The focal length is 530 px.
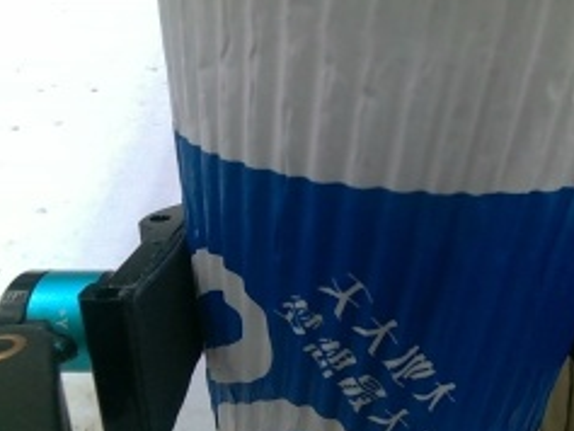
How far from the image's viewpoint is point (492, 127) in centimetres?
5.3

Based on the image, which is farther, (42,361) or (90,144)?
(90,144)

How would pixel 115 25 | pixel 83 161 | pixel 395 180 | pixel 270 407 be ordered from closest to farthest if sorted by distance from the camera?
pixel 395 180, pixel 270 407, pixel 83 161, pixel 115 25

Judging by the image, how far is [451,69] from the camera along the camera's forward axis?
2.01 inches

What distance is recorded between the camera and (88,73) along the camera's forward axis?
292mm

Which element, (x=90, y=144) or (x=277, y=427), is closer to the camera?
(x=277, y=427)

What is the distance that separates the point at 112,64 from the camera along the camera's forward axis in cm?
29.7

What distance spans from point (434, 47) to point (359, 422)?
51mm

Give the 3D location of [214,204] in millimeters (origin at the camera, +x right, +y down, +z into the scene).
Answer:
(-10, -1, 72)

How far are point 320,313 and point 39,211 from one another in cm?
20.1

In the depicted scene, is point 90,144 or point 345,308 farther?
point 90,144

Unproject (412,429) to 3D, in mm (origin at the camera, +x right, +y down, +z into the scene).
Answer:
(18, 30, 72)

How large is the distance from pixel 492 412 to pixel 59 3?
343 mm

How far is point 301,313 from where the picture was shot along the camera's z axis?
6.8 cm

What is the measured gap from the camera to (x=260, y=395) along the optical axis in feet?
0.261

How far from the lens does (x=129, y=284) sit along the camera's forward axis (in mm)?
75

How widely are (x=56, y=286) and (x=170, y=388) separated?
0.024 meters

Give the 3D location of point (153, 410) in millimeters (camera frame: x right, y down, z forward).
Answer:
(-19, 29, 78)

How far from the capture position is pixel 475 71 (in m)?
0.051

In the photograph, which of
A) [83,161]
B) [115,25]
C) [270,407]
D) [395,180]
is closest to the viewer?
[395,180]

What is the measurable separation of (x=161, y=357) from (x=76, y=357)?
13 mm

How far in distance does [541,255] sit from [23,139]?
255 mm

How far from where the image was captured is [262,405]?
0.080 meters
